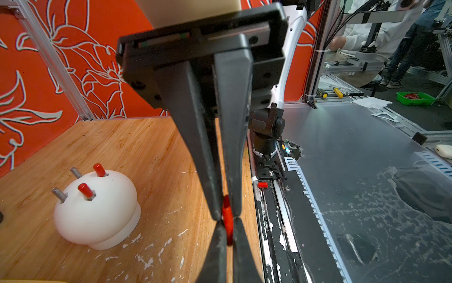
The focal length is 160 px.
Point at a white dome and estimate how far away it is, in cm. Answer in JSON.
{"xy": [98, 220], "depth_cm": 25.2}
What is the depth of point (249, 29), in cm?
9.6
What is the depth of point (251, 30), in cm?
9.5
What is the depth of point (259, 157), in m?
0.448
